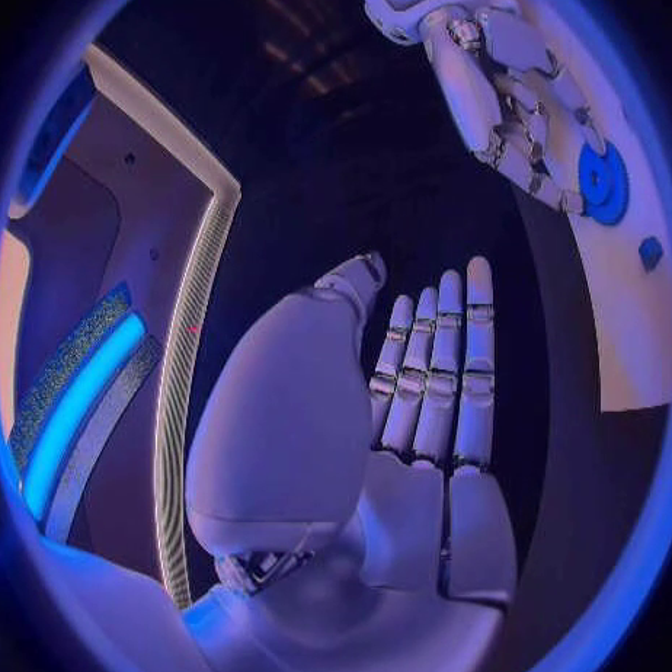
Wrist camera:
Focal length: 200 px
Given pixel 236,204 and pixel 186,246, the farther one from the lens is pixel 236,204.
Given pixel 207,265 and pixel 179,410, the farther one from the lens is pixel 207,265.
Given pixel 365,149 and pixel 197,152, the farther one from the lens is pixel 197,152.
